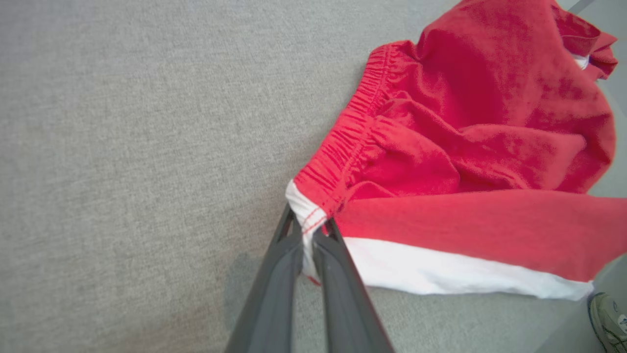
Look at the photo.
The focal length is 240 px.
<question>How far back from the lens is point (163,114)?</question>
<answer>~14.1 centimetres</answer>
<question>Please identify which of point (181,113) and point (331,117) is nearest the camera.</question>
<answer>point (181,113)</answer>
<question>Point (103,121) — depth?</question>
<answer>~13.1 centimetres</answer>
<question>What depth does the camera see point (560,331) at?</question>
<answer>~18.5 centimetres</answer>
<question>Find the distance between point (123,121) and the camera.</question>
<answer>~13.4 centimetres</answer>
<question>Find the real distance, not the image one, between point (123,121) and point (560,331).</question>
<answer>~35.5 centimetres</answer>
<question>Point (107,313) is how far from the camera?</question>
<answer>~10.5 centimetres</answer>
